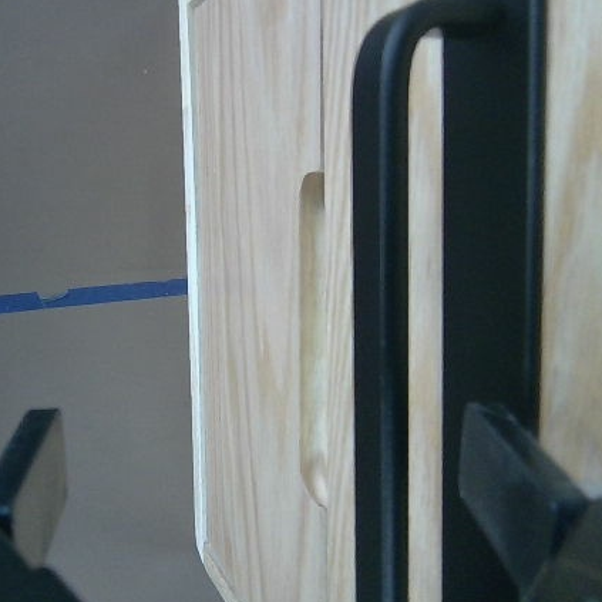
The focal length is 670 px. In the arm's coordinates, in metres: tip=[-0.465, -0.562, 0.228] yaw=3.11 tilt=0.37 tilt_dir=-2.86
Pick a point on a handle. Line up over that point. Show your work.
Handle: pixel (380, 355)
Where the gripper would land: (106, 302)
Offset right in the picture ≈ 0.015 m
Offset up in the picture ≈ 0.022 m (as if seen from straight overhead; perspective puts the point's pixel below the landing spot)
Picture right, in the arm's axes = (cos(yaw), sin(yaw)) = (cos(3.11), sin(3.11)) = (-1.000, 0.032)
Picture up, in the arm's axes = (-sin(yaw), cos(yaw)) = (-0.032, -1.000)
Move = offset right × picture right + offset up × picture up = 0.015 × (-1.000, 0.032) + 0.022 × (-0.032, -1.000) = (-0.016, -0.022) m
Target = tip + move = (-0.465, -0.562) + (-0.016, -0.022) = (-0.481, -0.584) m
Distance to move = √((-0.016)² + (-0.022)²) = 0.027 m
Lined up to begin with (within 0.02 m)? 0.027 ≥ 0.02, so no
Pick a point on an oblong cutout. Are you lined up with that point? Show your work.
Oblong cutout: pixel (312, 340)
Where the gripper would land: (106, 302)
Offset right in the picture ≈ 0.053 m
Offset up in the picture ≈ 0.003 m
Picture right, in the arm's axes = (cos(yaw), sin(yaw)) = (cos(3.11), sin(3.11)) = (-1.000, 0.032)
Picture up, in the arm's axes = (-sin(yaw), cos(yaw)) = (-0.032, -1.000)
Move = offset right × picture right + offset up × picture up = 0.053 × (-1.000, 0.032) + 0.003 × (-0.032, -1.000) = (-0.053, -0.001) m
Target = tip + move = (-0.465, -0.562) + (-0.053, -0.001) = (-0.518, -0.563) m
Distance to move = √((-0.053)² + (-0.001)²) = 0.053 m
Lined up (within 0.02 m)? 0.053 ≥ 0.02, so no
